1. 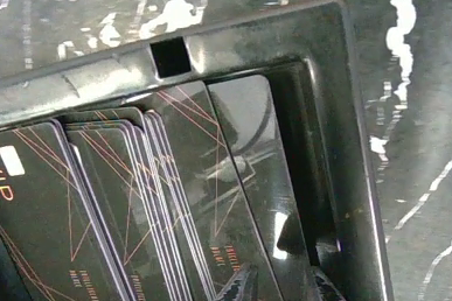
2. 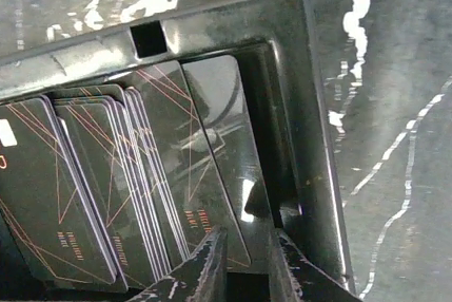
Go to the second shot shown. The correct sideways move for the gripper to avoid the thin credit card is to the right.
